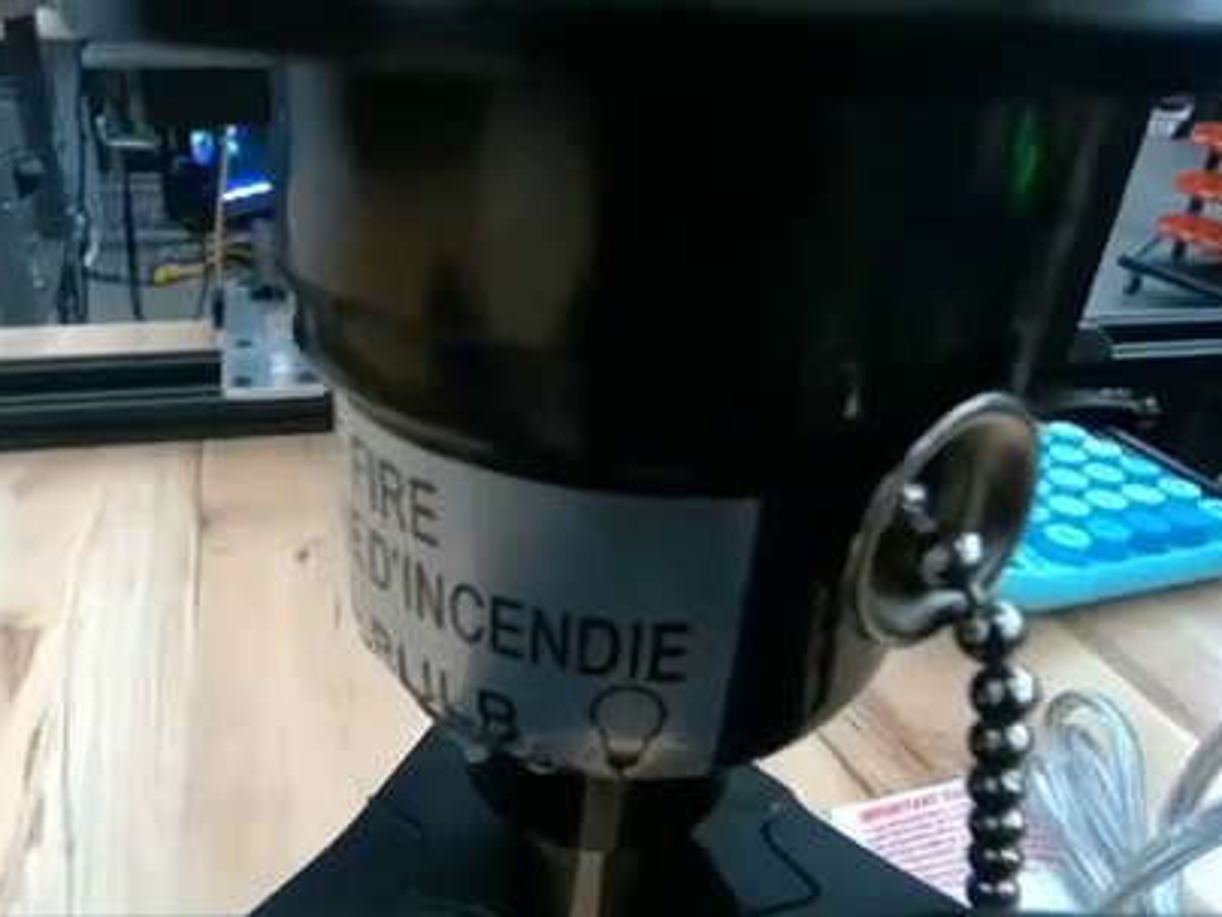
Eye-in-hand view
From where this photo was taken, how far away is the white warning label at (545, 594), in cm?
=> About 6.0 cm
